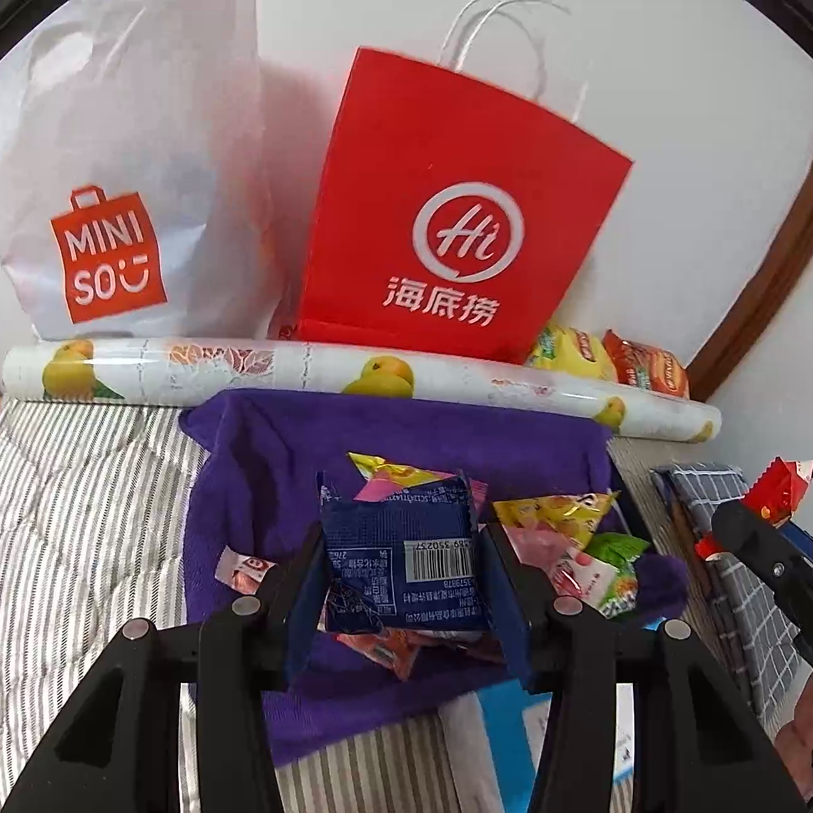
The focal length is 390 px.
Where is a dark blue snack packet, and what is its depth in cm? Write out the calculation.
Position in the image: (399, 554)
Edges: (330, 561), (472, 553)
Span in the image = √((472 − 330)² + (561 − 553)²) = 142 px
True span ≈ 4.1 cm
Distance from the camera = focal length × true span / span in the image = 390 × 4.1 / 142 = 11.3 cm
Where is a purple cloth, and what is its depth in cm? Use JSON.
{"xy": [254, 501], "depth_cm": 21.2}
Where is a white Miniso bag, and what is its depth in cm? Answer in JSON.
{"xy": [132, 201], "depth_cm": 15.8}
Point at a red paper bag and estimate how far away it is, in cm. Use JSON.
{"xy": [462, 210], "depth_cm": 23.9}
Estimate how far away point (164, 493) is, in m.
0.22
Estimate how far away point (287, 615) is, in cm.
7.5
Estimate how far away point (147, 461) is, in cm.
23.0
